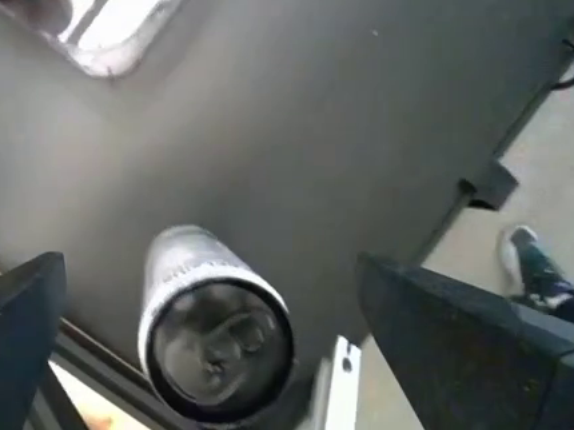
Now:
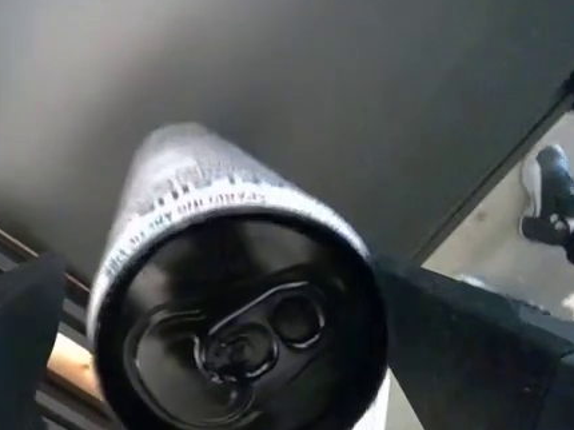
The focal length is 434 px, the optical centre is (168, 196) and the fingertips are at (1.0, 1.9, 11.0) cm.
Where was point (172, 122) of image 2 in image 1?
[176, 224]
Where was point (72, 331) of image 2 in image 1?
[101, 391]
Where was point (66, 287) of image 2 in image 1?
[99, 353]
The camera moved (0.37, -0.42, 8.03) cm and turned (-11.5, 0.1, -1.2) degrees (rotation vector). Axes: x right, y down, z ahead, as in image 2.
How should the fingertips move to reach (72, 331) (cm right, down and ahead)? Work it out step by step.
Same point in image 1: (101, 391)
Lens distortion: small
Corrected for the turn = (101, 391) rotated by (11.5, -0.1, 1.2) degrees = (102, 292)
Shift in y = 292 - 331 = -39 px
Pixels from centre = 292 - 196 = 96 px
Depth = (focal length * move down - pixels from centre * move ahead) / shift = (434 * (-0.42) - 96 * 8.03) / (-39) = (-182.28 - 770.88) / (-39) = -953.16 / (-39) = 24.4 cm
Right of the camera = (x - centre x) * depth / focal length = (72 - 168) * 24.4 / 434 = -5.4 cm
Down from the camera = (y - centre y) * depth / focal length = (331 - 196) * 24.4 / 434 = 7.6 cm
From the fingertips = (right, down, depth) - fingertips = (-5.4, 7.6, 24.4) - (1.0, 1.9, 11.0) = (-6.4, 5.7, 13.4) cm
Would the fingertips close on that exact spot? no
